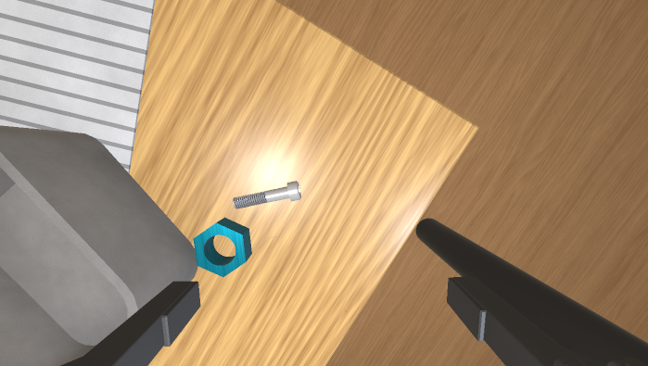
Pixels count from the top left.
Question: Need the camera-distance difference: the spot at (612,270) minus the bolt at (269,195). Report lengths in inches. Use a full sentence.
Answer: The distance from the camera to the spot at (612,270) exceeds that to the bolt at (269,195) by 32 in.

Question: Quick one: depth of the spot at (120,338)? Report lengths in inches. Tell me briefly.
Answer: The spot at (120,338) is at a depth of 3 in.

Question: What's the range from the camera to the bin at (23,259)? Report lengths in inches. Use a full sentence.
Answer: The camera is separated from the bin at (23,259) by 10 in.

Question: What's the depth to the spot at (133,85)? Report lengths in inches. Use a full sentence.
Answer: The camera's distance to the spot at (133,85) comes out to 9 in.

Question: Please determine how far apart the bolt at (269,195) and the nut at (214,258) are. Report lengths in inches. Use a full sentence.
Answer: A straight line from the bolt at (269,195) to the nut at (214,258) would be 3 in long.

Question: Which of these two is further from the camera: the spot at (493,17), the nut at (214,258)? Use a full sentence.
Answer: In this photo, of the spot at (493,17) and the nut at (214,258), the more distant one is the spot at (493,17).

